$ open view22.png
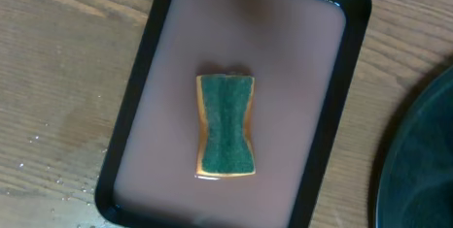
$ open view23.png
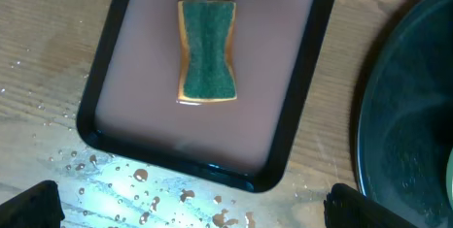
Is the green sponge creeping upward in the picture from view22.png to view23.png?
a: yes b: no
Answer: a: yes
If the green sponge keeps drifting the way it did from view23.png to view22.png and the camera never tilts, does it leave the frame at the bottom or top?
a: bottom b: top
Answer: a: bottom
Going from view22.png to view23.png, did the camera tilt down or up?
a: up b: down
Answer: b: down
